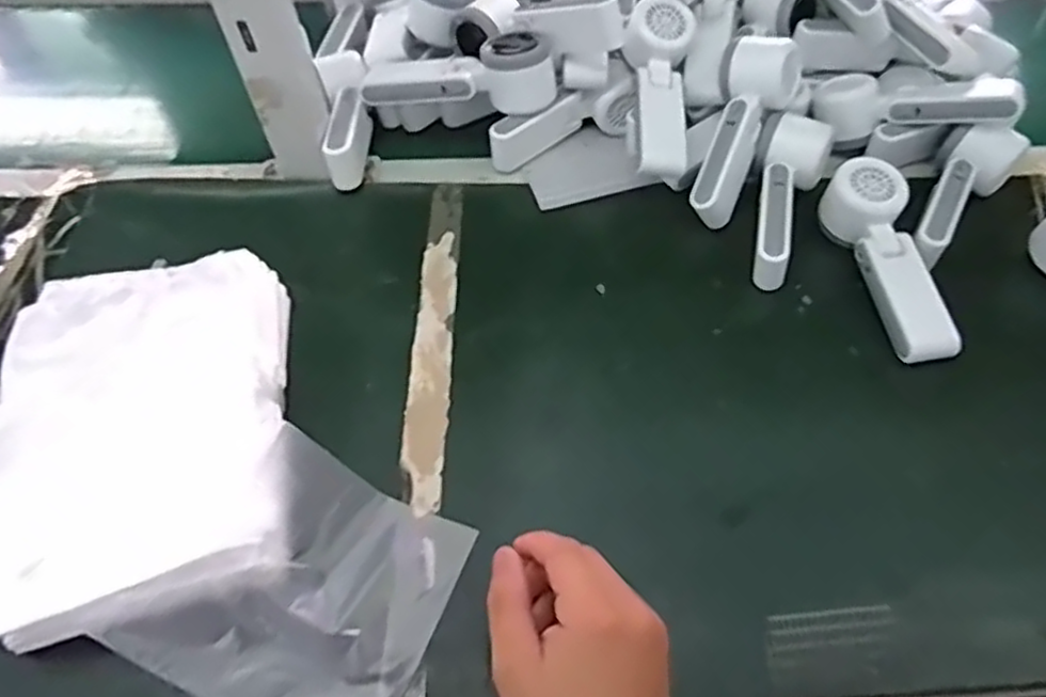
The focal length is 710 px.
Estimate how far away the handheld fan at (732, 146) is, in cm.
58.9
